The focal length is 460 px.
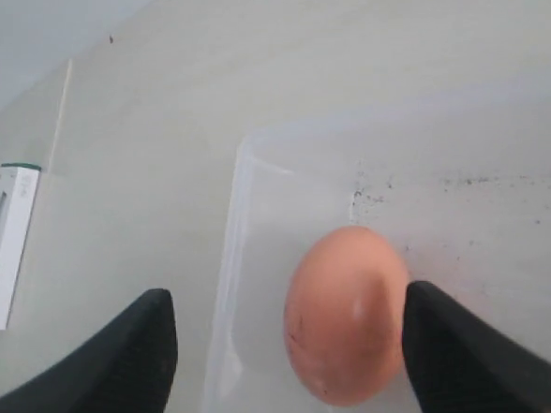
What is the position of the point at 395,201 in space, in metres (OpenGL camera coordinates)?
(0.049, 0.002, -0.186)

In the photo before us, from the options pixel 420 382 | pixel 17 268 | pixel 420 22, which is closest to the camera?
pixel 420 382

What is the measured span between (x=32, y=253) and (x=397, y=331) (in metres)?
0.491

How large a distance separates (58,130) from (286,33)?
0.371 meters

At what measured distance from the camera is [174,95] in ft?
1.138

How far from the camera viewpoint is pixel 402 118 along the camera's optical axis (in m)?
0.132

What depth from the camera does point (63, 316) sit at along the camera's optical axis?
0.427 metres

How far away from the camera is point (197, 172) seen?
1.000ft

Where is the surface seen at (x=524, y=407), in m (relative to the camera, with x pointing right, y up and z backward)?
(0.035, -0.028, -0.065)

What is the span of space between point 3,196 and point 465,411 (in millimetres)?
589

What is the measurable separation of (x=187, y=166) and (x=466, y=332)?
0.251 meters

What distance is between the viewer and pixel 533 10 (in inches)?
6.33

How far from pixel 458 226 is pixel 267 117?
0.431 ft

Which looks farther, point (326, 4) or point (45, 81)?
point (45, 81)

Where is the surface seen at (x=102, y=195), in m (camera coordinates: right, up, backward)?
(-0.152, 0.010, -0.411)

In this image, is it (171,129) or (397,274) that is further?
(171,129)

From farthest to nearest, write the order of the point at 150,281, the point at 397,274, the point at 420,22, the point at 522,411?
the point at 150,281 → the point at 420,22 → the point at 397,274 → the point at 522,411

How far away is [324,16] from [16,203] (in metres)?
0.446

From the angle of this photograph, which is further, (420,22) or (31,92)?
(31,92)

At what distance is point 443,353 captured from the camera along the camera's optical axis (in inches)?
3.69

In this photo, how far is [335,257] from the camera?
5.81 inches

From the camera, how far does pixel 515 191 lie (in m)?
0.153

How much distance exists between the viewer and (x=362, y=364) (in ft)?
0.435
